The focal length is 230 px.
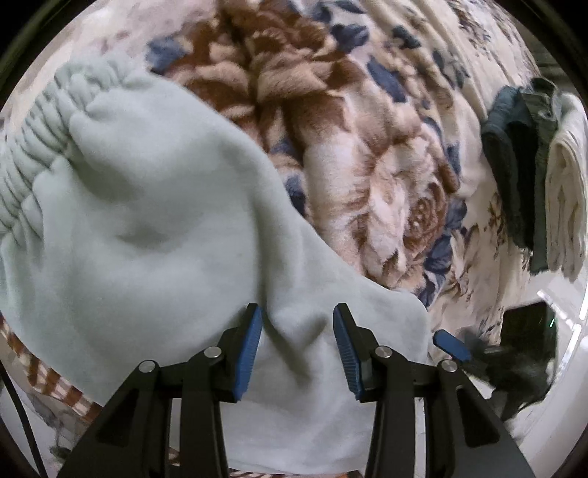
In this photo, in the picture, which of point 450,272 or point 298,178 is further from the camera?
point 450,272

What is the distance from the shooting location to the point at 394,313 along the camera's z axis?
152mm

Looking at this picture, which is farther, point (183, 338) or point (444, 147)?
point (444, 147)

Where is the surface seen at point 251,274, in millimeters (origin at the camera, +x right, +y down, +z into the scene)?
(-25, 14, 124)

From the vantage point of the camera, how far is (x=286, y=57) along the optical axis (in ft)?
0.40

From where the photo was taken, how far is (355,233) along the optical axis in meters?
0.19

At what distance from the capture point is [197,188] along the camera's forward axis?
104mm

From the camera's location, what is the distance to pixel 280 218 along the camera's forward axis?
0.393 feet

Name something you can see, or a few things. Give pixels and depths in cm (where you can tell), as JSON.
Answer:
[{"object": "floral blanket", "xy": [368, 147], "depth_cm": 17.0}, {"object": "brown striped cloth", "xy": [48, 382]}, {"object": "elastic waistband", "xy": [33, 154]}]

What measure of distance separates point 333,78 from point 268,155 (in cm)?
8.9

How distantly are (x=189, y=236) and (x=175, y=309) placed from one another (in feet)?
0.13

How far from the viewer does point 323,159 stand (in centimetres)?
15.6

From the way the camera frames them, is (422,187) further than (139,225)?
Yes

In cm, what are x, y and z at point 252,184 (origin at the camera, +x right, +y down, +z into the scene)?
(-2.3, -3.5, 11.4)

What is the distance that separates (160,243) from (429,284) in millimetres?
283

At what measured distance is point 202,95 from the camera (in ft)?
0.40

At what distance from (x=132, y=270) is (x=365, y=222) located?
0.18 m

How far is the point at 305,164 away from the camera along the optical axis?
158mm
